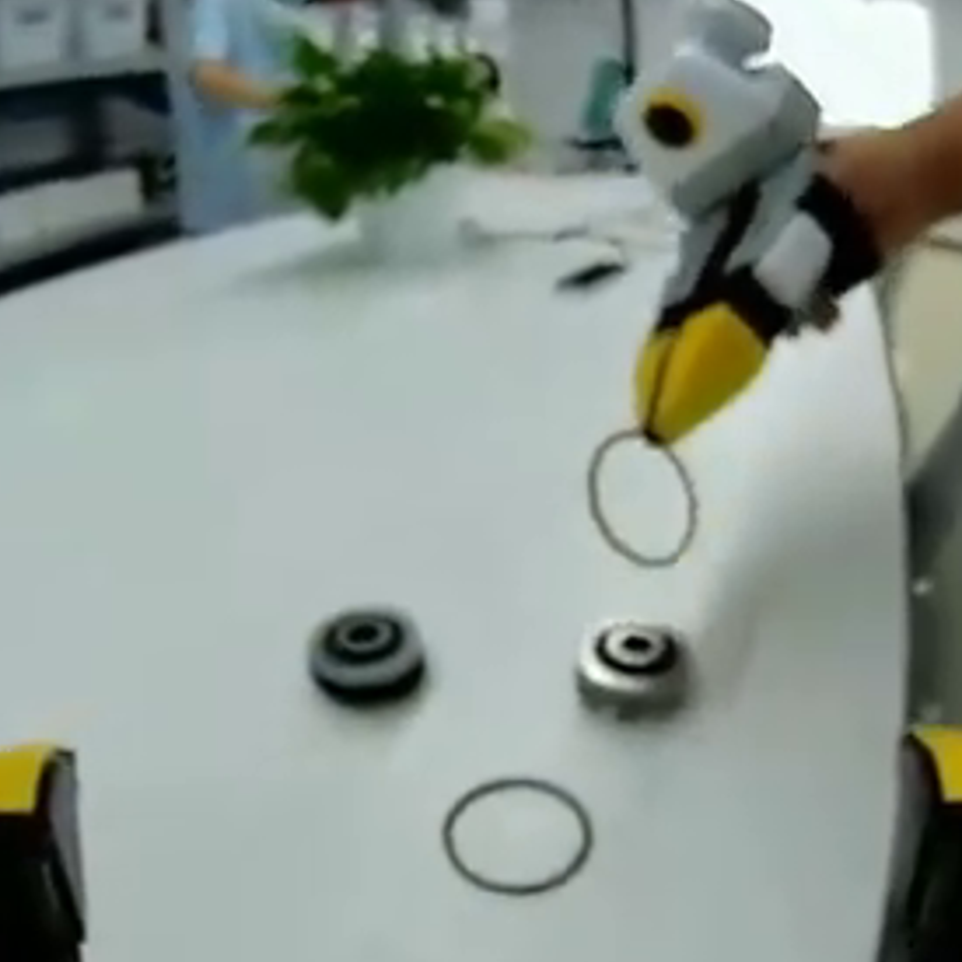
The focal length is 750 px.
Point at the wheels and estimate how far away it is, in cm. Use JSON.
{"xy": [369, 652], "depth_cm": 25.2}
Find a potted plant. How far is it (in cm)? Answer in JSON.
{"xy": [390, 124], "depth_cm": 86.9}
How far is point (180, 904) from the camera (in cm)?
17.0
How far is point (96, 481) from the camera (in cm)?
42.5
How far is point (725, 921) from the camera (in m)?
0.16
